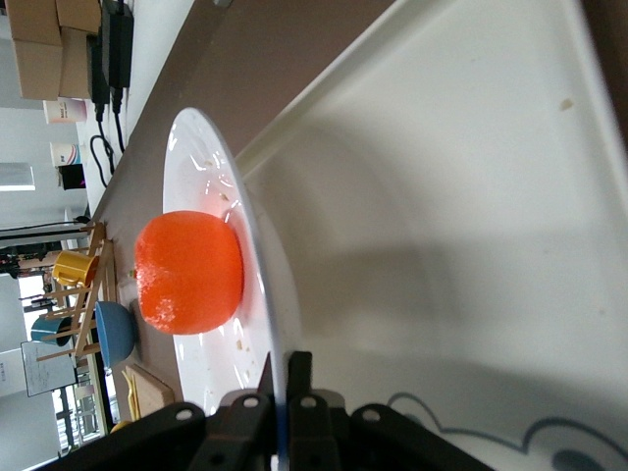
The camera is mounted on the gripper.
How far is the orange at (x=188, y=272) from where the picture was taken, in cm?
About 18.8 cm from the camera.

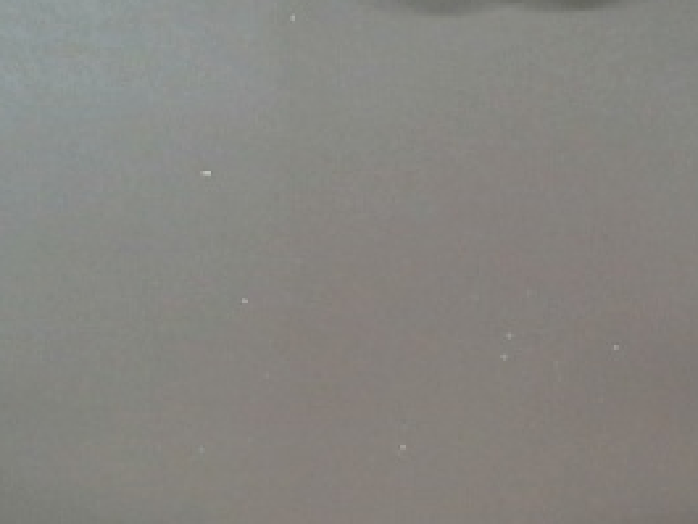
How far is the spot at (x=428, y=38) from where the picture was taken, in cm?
About 48.8 cm from the camera.

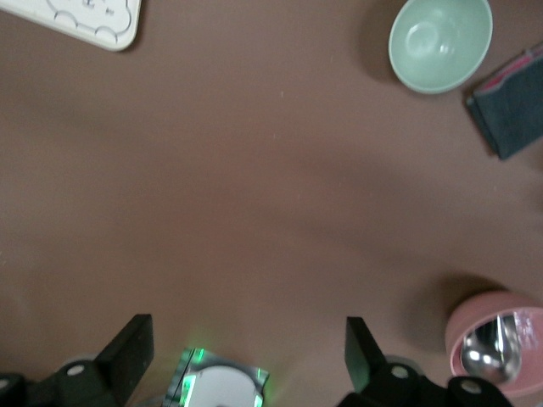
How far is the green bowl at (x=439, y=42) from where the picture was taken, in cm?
About 43.3 cm from the camera.

